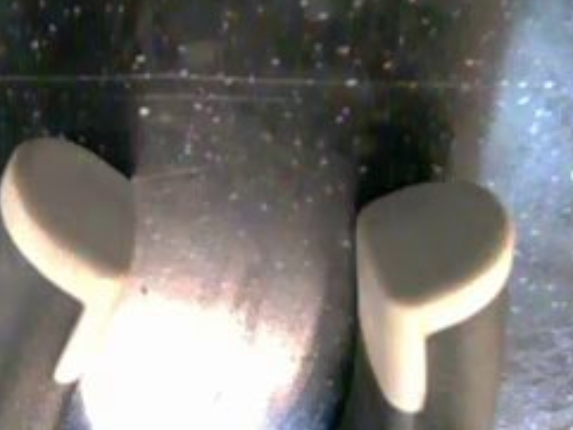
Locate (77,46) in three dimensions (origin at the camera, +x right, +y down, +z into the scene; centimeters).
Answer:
(-1.8, -1.4, 6.4)

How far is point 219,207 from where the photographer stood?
0.07 metres

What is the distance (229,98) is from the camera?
67 mm

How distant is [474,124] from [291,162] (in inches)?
0.66

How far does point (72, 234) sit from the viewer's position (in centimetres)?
6.5

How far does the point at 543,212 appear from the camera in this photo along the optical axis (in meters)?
0.08

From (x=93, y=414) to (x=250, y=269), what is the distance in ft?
0.09

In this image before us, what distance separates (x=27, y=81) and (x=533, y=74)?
4.5 cm

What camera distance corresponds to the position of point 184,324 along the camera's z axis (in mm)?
80

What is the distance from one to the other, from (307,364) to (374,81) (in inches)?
1.32

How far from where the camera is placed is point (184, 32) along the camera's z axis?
2.49 inches

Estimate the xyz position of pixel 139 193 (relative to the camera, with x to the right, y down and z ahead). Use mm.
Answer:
(-14, -2, 71)

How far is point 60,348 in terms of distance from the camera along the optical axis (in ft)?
0.23

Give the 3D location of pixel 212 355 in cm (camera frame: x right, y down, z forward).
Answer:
(-0.8, 1.5, 8.3)

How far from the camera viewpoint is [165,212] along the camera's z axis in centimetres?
7.2

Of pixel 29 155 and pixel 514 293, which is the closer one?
pixel 29 155

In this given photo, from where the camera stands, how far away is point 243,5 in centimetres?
6.3

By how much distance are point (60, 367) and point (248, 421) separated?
28mm

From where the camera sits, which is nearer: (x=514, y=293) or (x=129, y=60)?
(x=129, y=60)

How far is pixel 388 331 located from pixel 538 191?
0.069ft
